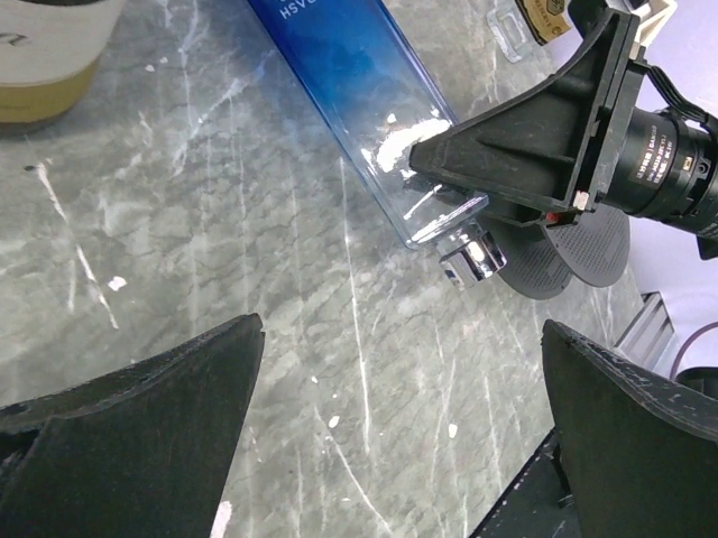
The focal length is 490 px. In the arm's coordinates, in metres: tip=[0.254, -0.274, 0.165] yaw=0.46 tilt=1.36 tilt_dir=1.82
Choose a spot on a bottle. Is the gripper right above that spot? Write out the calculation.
Bottle: at (24, 44)
Going straight down, the gripper lands at: (206, 382)
Offset right in the image ≈ -0.109 m
Offset up in the image ≈ 0.085 m
Image right, in the arm's axes = (cos(yaw), sin(yaw)) = (cos(0.46), sin(0.46)) = (0.896, 0.444)
Image up, in the arm's axes = (-sin(yaw), cos(yaw)) = (-0.444, 0.896)
Move = offset right × image right + offset up × image up = -0.109 × (0.896, 0.444) + 0.085 × (-0.444, 0.896) = (-0.135, 0.028) m
Goal = tip + move = (0.254, -0.274) + (-0.135, 0.028) = (0.119, -0.246) m
Distance to move = √((-0.135)² + 0.028²) = 0.138 m
Lined up (within 0.02 m)? 0.138 ≥ 0.02, so no
